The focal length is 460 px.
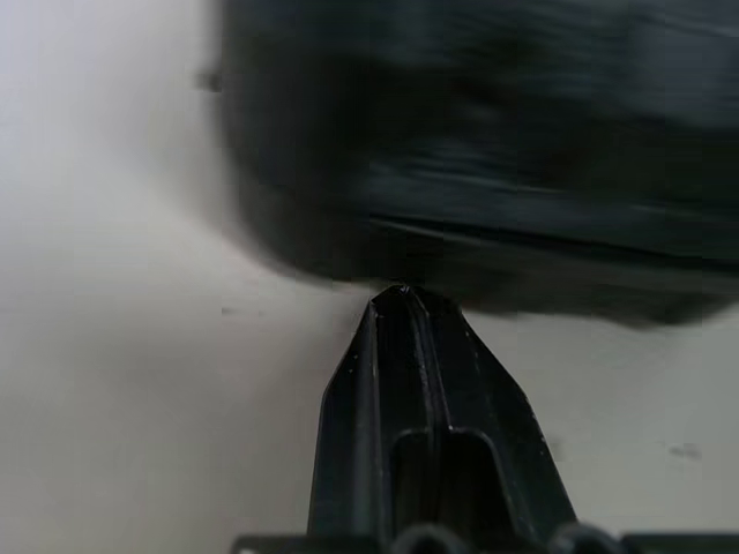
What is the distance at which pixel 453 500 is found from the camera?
0.200 ft

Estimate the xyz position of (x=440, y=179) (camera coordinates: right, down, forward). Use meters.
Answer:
(0.010, -0.015, 0.067)

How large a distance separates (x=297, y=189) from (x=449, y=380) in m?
0.038

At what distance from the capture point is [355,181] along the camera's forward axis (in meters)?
0.068

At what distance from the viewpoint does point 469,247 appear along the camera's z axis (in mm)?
72

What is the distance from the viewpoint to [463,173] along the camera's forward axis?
0.066m

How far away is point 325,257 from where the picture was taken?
90 mm

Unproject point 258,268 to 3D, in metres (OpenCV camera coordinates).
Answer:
(-0.024, -0.003, 0.098)

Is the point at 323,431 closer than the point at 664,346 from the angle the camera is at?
Yes

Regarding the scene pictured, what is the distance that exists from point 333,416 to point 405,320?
0.020 m

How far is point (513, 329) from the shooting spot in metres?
0.096

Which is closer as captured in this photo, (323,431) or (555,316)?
(323,431)

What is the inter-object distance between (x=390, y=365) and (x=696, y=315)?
0.077 meters

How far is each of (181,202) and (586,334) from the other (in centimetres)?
9.3

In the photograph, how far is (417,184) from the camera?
67mm

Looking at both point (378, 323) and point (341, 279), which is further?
point (341, 279)

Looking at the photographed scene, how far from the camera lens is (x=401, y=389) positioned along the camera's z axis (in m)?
0.062

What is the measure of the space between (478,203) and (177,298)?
0.062 meters

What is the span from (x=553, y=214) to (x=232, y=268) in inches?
2.53

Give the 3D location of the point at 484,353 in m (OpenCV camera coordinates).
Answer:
(0.018, 0.011, 0.070)

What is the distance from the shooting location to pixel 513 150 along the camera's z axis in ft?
0.209
